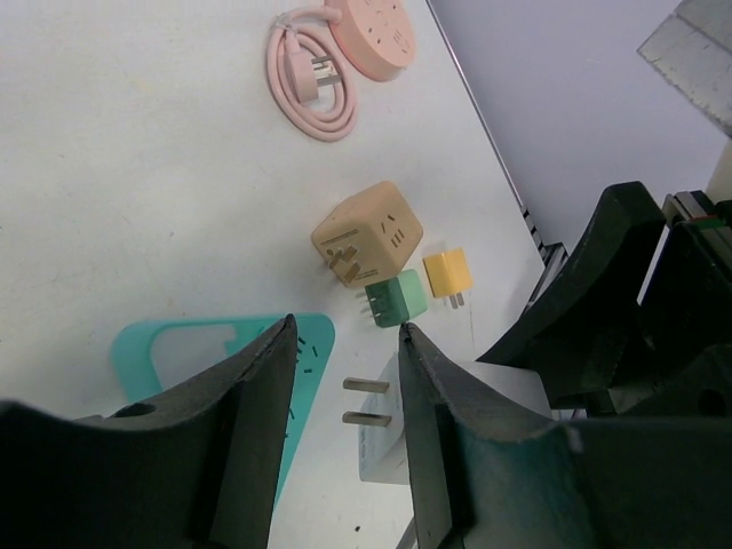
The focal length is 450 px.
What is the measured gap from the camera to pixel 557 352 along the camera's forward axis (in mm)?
166

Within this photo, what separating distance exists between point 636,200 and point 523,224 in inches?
21.16

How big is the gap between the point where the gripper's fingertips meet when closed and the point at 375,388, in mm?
26

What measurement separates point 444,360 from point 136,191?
0.225 metres

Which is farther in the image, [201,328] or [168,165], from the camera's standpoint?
[168,165]

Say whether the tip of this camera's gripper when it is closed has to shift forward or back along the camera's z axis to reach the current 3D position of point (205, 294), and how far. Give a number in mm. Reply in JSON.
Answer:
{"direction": "forward", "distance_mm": 126}

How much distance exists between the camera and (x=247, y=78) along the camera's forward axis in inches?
13.21

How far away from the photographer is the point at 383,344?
14.93 inches

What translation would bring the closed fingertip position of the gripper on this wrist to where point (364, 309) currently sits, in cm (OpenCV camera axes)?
(0.6, 0.9, 22.2)

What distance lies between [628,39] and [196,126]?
1.768 ft

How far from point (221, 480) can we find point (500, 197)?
0.591 m

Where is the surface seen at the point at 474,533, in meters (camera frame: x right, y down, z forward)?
(0.015, 0.036, 0.062)

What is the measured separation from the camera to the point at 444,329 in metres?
0.447

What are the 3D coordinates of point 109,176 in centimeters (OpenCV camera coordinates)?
(-14.3, -5.6, 24.9)

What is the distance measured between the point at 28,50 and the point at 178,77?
0.083m

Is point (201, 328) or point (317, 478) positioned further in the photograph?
point (317, 478)

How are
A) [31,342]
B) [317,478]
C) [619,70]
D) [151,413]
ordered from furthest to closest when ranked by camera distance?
[619,70] > [317,478] > [31,342] > [151,413]

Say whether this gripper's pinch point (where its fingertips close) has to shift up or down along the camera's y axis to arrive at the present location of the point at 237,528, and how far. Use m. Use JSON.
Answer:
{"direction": "down", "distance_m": 0.029}

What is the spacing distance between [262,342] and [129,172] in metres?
0.193

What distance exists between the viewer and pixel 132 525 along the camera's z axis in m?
0.051

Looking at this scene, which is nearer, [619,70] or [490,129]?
[619,70]

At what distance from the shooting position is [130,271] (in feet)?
0.808

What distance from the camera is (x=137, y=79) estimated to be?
27.3 cm

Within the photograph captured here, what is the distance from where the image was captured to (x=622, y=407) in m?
0.178

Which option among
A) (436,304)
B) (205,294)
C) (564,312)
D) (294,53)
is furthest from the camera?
(436,304)

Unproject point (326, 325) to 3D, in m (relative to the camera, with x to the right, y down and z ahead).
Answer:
(-0.025, 0.032, 0.297)

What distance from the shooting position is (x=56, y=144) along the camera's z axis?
0.233 meters
